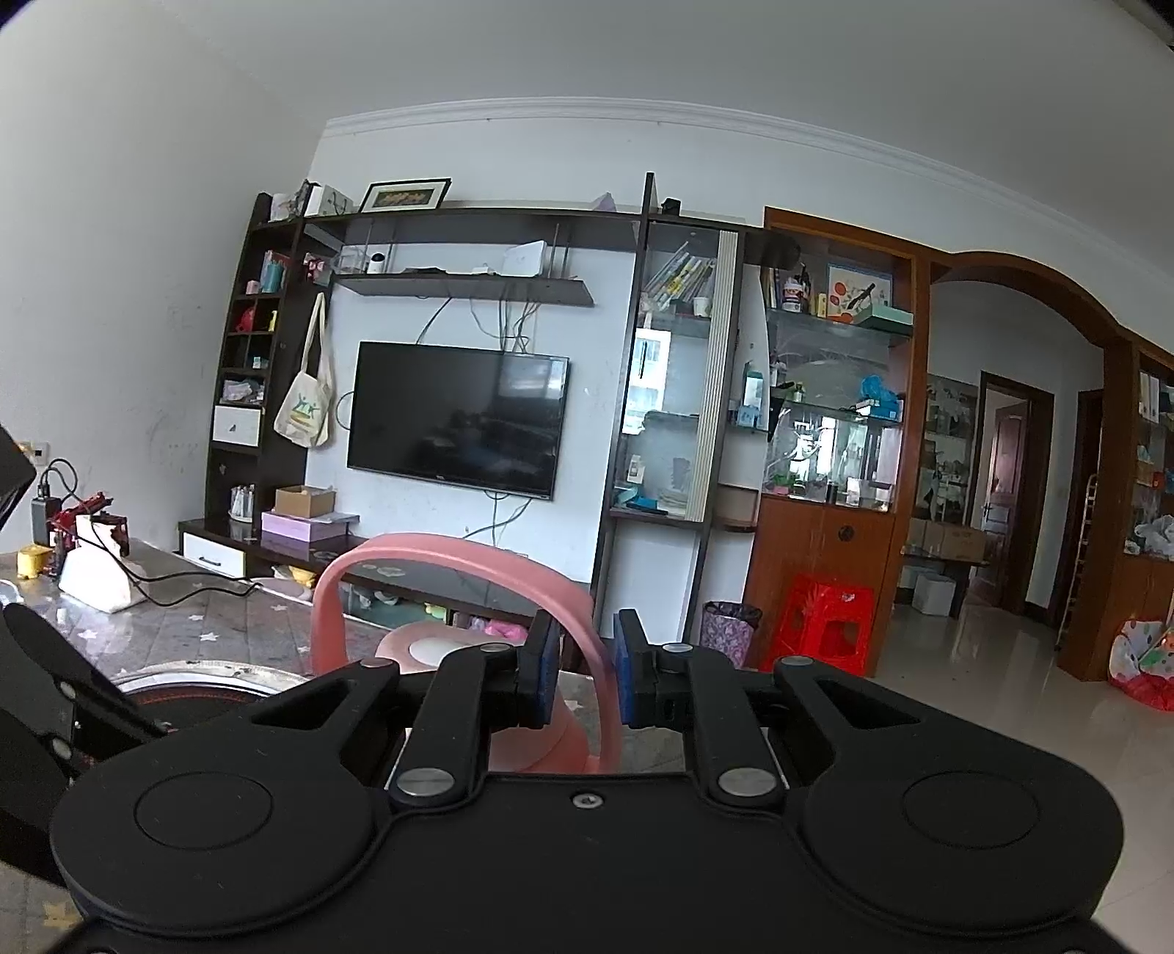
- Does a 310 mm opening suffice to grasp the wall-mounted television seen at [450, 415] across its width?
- No.
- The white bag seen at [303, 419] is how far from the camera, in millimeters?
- Roughly 2475 mm.
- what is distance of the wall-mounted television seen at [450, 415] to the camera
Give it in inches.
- Roughly 98.2 in.
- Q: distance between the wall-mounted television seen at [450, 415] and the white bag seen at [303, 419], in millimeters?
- Roughly 779 mm.
